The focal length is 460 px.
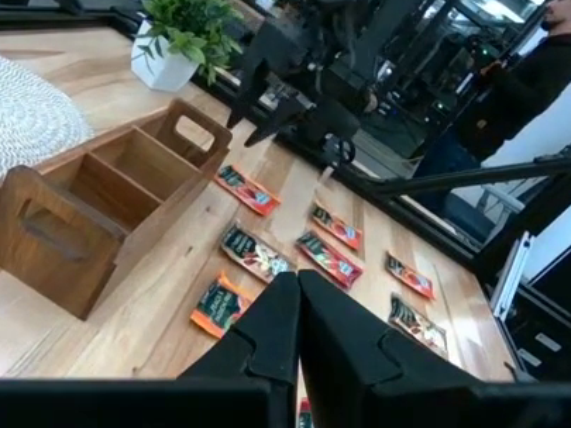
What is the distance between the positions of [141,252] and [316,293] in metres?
0.256

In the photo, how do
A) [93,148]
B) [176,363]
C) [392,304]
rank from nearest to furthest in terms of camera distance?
[176,363] < [93,148] < [392,304]

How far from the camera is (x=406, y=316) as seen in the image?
1.678 ft

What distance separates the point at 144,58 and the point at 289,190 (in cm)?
25.9

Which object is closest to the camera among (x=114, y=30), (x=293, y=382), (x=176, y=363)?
(x=293, y=382)

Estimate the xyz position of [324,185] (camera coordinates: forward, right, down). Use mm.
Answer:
(719, 60, -45)

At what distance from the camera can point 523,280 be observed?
82.2 cm

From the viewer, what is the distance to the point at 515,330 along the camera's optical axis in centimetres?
80.7

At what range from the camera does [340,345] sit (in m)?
0.069

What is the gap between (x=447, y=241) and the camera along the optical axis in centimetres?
81.3

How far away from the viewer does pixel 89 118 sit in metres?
0.453

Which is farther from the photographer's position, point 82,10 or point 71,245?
point 82,10

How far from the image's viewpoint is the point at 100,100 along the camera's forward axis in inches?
19.59

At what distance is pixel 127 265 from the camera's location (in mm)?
294

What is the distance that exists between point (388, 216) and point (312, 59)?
396 millimetres

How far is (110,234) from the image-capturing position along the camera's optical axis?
242 mm

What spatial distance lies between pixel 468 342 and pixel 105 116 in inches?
19.72

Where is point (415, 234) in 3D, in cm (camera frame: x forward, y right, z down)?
(79.2, 21.9, 3.5)

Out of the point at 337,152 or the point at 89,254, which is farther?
the point at 337,152

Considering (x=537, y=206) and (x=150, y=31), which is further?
(x=537, y=206)

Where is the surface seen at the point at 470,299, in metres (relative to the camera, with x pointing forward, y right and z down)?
(0.695, 0.273, 0.127)

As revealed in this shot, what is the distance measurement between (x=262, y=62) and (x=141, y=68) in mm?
224

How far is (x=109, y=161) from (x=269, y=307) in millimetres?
314
